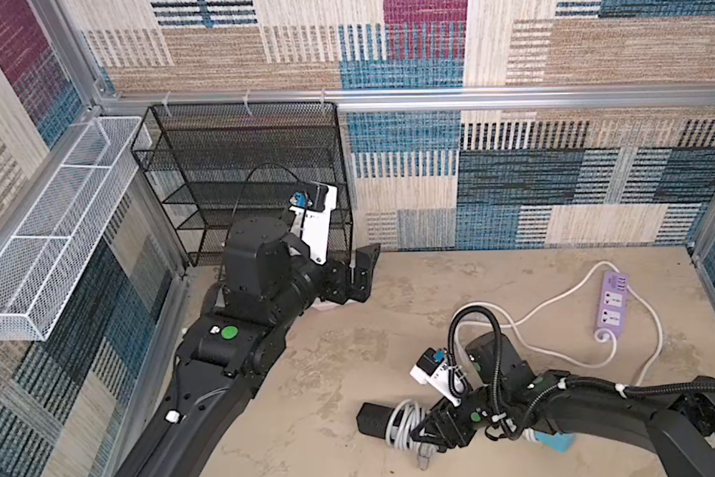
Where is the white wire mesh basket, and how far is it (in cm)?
(26, 290), 72.0 cm
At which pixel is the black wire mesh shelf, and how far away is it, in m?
(216, 170), 1.102 m
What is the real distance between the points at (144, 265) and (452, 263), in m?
0.652
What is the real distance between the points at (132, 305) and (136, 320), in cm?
3.4
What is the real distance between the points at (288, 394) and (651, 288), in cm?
77.8
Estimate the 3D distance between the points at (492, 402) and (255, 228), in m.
0.384
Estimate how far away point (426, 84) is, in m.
0.957
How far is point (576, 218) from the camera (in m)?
1.214
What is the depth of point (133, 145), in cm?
87.8
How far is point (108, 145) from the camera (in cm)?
94.2
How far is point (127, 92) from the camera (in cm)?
95.0
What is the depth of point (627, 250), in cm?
125.1
